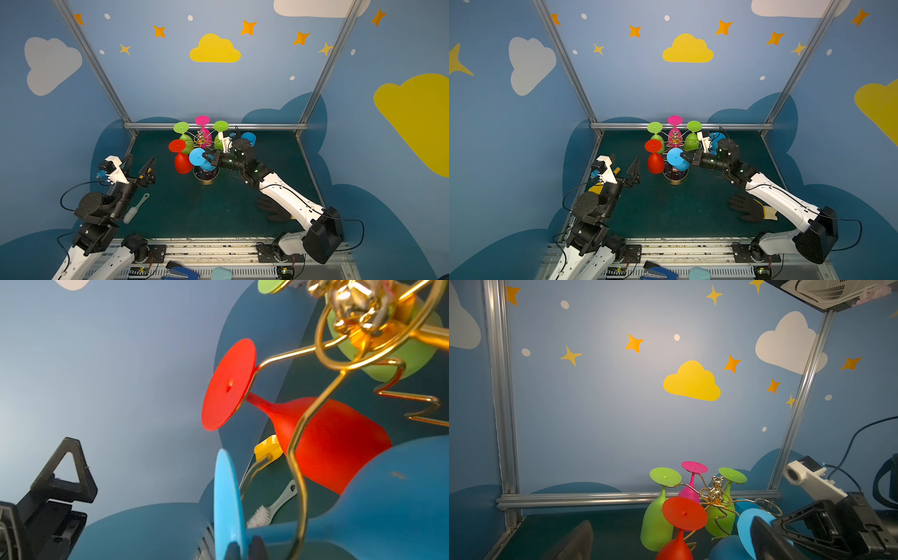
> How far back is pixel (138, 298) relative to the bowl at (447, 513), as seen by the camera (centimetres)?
~50.2 centimeters
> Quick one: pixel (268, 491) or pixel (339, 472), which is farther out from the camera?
pixel (268, 491)
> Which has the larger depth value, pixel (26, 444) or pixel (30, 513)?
pixel (26, 444)
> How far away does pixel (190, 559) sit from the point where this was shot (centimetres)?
~79.2 centimeters
